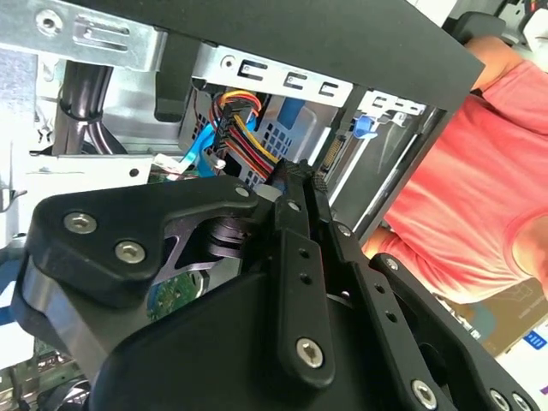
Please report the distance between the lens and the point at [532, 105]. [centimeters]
About 62.8 cm.
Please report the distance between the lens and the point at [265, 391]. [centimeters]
About 6.0 cm.
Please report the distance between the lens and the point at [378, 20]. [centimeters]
About 13.4 cm.
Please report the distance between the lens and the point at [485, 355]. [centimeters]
About 8.9 cm.
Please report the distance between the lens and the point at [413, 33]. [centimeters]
About 15.3 cm.
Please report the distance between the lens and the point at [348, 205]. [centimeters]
About 29.4 cm.
